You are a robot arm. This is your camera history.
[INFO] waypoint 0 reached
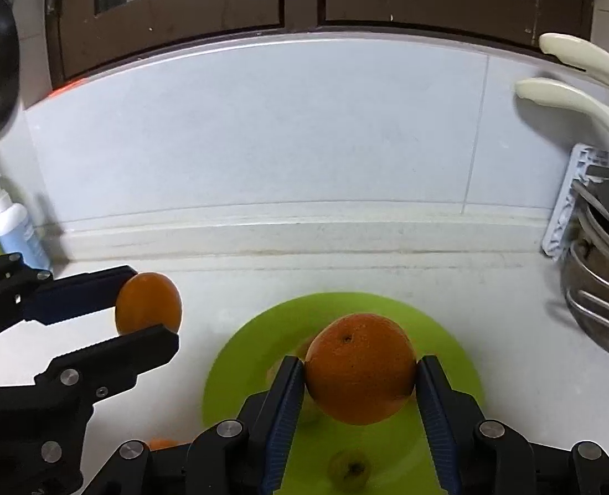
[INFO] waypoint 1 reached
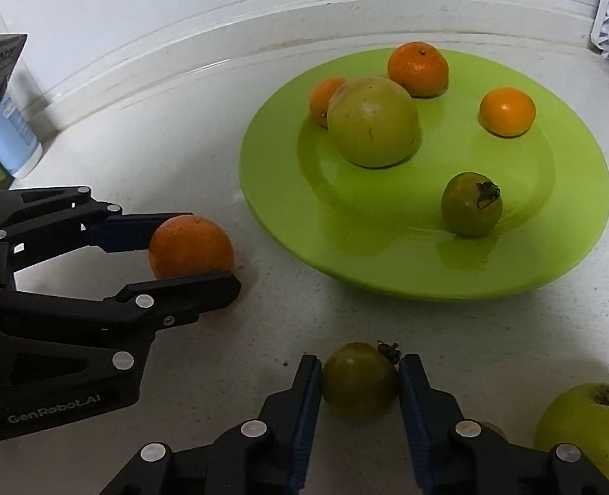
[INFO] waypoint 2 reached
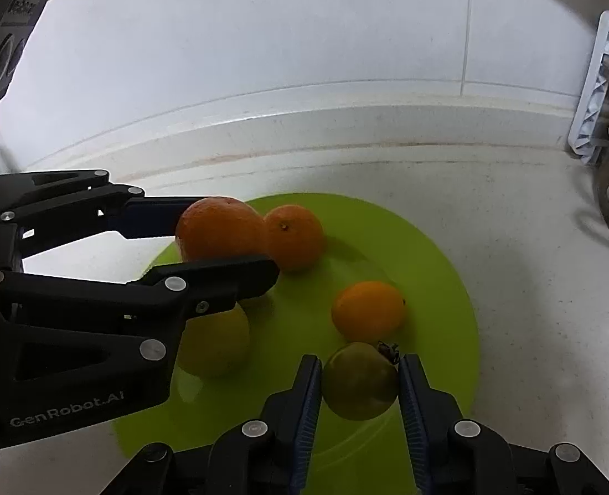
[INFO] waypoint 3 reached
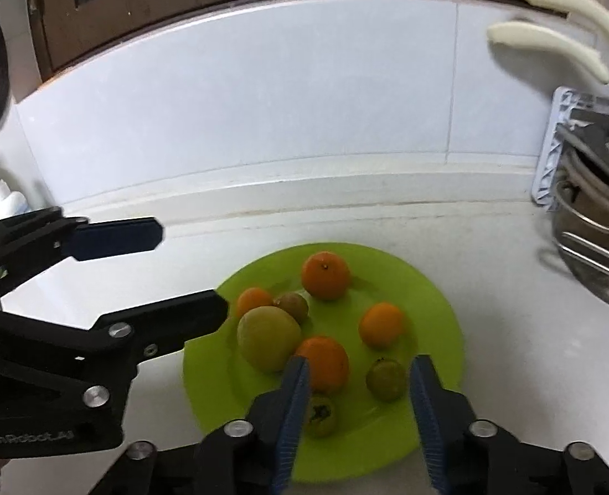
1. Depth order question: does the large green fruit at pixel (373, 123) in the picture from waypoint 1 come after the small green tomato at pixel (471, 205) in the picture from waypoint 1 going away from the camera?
Yes.
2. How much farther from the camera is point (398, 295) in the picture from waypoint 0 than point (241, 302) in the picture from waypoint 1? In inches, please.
7.4 in.
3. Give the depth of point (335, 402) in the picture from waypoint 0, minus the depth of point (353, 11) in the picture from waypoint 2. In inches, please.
-5.0 in.
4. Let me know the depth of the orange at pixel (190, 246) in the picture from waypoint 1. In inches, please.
5.6 in.
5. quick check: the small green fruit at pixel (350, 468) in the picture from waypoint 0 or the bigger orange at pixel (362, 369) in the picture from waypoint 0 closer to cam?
The bigger orange.
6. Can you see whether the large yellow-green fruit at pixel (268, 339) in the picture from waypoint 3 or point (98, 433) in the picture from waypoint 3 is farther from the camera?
The large yellow-green fruit at pixel (268, 339) in the picture from waypoint 3.
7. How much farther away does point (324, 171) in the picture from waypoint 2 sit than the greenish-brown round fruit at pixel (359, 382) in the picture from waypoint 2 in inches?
7.8 in.
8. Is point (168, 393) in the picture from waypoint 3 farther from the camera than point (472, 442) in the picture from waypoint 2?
Yes.
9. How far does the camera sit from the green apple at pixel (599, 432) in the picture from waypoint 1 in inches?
2.4 in.
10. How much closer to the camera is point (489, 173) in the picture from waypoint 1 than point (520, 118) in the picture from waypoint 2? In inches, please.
3.8 in.
